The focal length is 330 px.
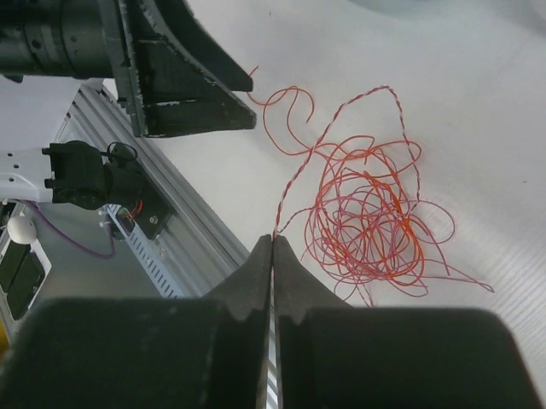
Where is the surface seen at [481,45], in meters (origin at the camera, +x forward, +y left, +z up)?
(0.344, -0.211, 0.160)

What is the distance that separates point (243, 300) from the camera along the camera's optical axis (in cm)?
7.8

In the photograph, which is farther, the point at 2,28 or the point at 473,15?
the point at 473,15

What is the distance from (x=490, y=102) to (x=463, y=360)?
0.382 meters

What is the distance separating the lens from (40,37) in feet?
0.728

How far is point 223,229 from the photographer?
0.482 m

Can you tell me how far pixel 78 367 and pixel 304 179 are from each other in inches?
15.80

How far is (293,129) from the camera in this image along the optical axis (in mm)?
438

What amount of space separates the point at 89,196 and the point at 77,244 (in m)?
0.253

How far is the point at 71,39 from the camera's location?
225 mm

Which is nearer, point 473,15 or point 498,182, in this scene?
point 498,182

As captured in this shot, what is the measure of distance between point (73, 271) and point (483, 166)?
718 mm

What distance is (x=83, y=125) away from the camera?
697 mm

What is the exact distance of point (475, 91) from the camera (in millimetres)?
342

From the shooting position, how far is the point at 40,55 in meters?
0.228

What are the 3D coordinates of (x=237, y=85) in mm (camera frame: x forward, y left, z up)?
(325, 38, 112)

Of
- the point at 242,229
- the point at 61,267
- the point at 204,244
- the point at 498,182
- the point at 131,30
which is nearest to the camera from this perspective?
the point at 131,30

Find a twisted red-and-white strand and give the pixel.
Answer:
[341,128]
